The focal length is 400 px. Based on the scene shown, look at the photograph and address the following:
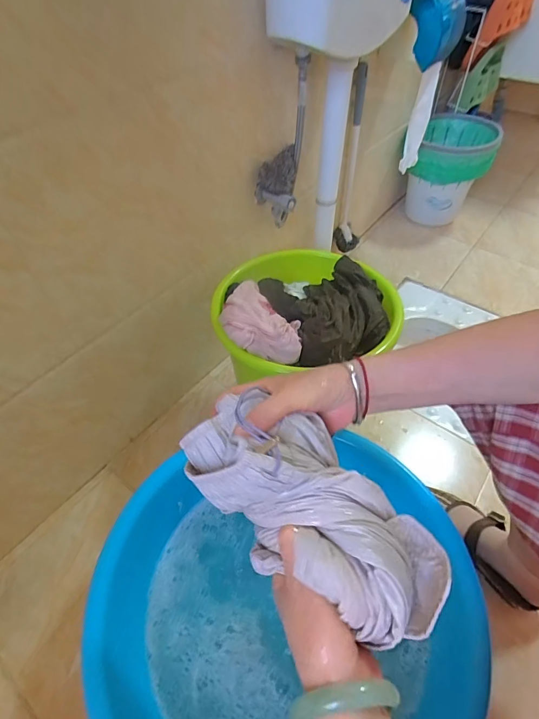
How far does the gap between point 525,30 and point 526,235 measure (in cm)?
59.8

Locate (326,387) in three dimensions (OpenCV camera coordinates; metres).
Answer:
(0.050, 0.024, 0.347)

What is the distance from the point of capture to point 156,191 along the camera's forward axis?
23.63 inches

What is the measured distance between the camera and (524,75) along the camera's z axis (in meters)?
1.36

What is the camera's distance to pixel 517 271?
1190mm

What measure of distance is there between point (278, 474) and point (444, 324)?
37.27 inches

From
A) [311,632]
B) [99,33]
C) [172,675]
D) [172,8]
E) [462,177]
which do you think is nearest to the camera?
[311,632]

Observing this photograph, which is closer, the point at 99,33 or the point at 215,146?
the point at 99,33

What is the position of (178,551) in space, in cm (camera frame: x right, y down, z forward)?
(-14.5, 30.7, 63.3)

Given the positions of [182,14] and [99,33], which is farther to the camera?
[182,14]

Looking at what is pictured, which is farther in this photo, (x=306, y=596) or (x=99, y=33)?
(x=99, y=33)

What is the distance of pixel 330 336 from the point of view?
1.902 ft

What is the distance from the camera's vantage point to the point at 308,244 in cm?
104.8

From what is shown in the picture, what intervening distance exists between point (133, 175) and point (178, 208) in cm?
9.5

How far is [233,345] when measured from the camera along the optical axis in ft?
1.96

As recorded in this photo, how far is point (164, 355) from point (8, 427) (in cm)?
30.3

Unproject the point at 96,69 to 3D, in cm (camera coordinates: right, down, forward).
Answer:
(-20.2, -33.7, 46.0)

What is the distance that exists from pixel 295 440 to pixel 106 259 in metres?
0.43

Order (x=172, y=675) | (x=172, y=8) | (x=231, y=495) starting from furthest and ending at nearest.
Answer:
(x=172, y=675), (x=172, y=8), (x=231, y=495)

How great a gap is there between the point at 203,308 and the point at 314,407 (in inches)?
20.88

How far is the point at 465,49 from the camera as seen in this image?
3.809 feet

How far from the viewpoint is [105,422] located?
0.76 meters

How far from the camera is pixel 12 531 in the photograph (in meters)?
0.69
